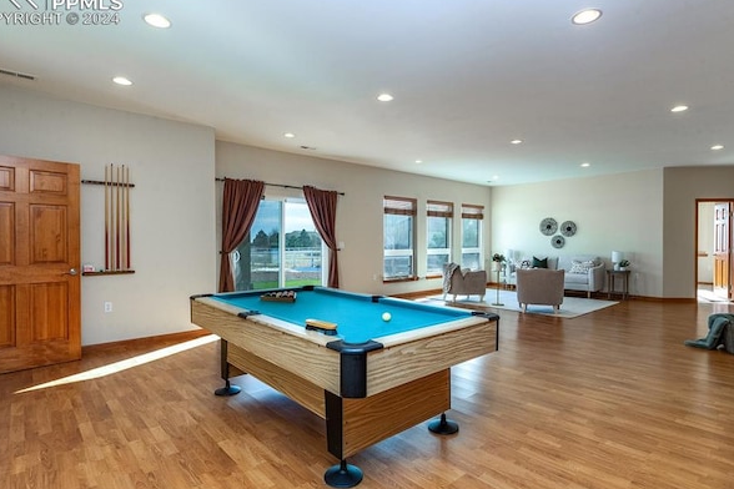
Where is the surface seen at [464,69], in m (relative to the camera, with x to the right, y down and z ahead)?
(0.82, -1.46, 3.25)

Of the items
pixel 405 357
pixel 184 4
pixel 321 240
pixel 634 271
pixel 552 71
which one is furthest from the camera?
pixel 634 271

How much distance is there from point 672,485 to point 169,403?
3.23 m

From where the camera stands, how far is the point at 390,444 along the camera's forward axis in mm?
2389

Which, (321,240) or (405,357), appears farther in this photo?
(321,240)

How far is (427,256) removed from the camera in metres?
9.05

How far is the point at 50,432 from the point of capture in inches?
99.1

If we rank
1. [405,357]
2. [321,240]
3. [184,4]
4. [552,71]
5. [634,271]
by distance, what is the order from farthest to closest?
[634,271] → [321,240] → [552,71] → [184,4] → [405,357]

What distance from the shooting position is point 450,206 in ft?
31.3

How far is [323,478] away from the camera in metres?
2.03

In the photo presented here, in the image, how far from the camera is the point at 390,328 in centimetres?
231

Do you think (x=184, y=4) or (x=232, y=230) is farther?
(x=232, y=230)

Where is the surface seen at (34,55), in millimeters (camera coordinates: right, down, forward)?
(-2650, -1506, 3092)

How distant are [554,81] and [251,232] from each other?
4.53m

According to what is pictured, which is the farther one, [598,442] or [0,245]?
[0,245]

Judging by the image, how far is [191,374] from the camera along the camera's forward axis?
3.60 metres

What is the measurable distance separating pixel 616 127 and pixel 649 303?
4.56 m

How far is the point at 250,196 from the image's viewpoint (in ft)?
19.2

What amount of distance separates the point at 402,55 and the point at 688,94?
298 centimetres

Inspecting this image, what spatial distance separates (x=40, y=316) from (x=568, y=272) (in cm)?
925

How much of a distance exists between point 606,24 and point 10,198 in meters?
5.09

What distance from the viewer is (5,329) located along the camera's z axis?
141 inches

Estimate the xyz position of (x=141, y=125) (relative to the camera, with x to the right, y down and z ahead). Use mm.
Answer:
(-2654, -1403, 4572)
